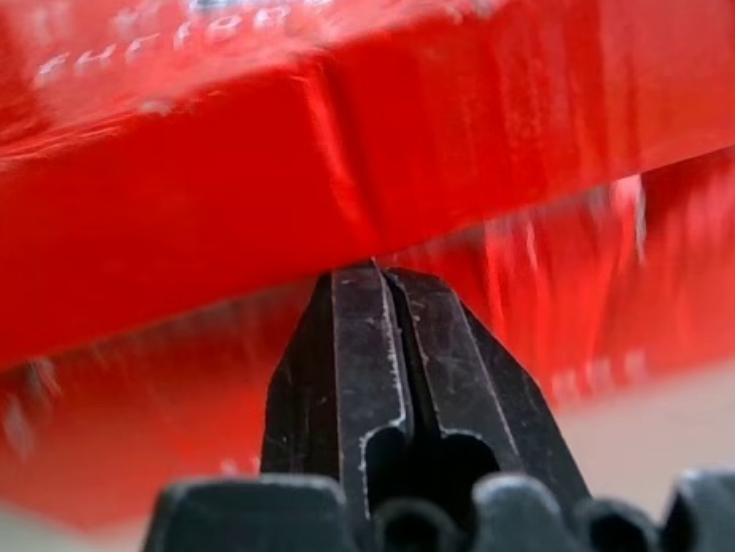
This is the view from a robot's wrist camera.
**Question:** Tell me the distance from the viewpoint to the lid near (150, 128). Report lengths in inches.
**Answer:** Approximately 3.0 inches.

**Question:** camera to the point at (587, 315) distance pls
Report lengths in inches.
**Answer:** Approximately 4.7 inches.

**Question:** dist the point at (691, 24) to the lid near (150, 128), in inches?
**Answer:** Approximately 2.8 inches.

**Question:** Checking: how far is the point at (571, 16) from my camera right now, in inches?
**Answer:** Approximately 3.1 inches.

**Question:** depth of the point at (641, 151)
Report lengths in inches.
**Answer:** Approximately 3.6 inches.

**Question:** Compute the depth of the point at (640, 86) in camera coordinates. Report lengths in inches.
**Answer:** Approximately 3.4 inches.

